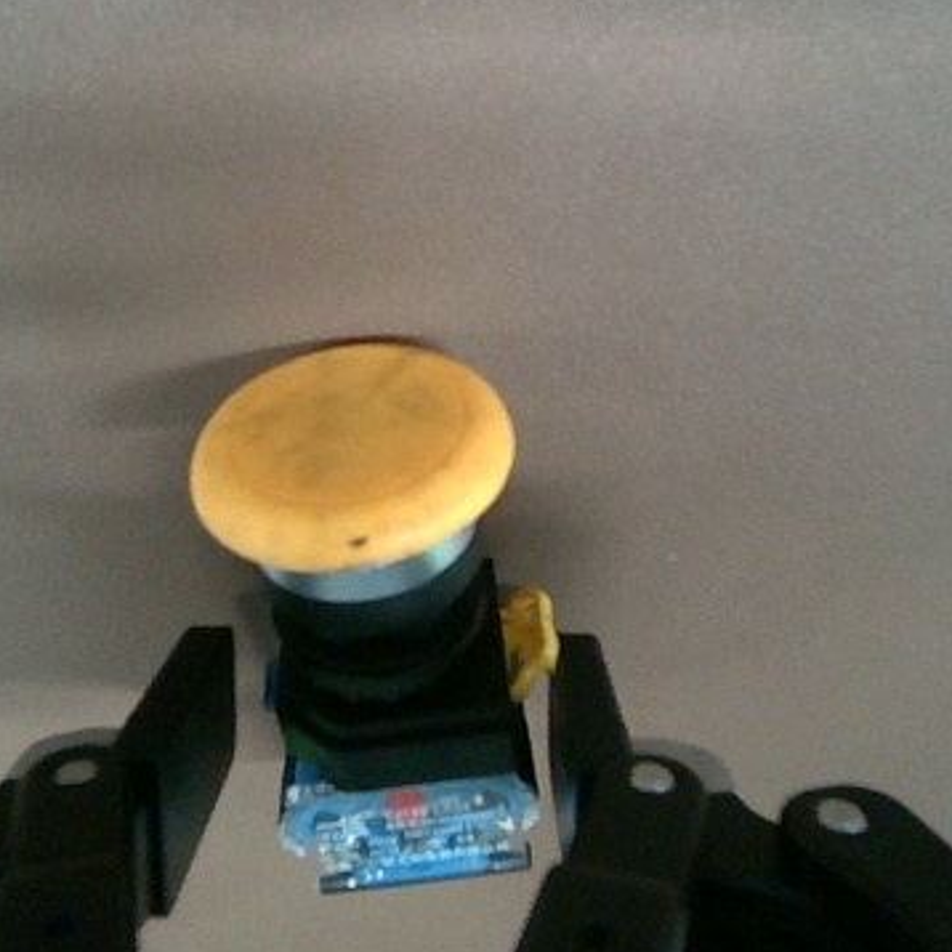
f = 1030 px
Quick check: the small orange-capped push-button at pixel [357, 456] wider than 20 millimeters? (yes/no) yes
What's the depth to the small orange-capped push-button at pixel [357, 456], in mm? Roughly 119 millimeters from the viewpoint.
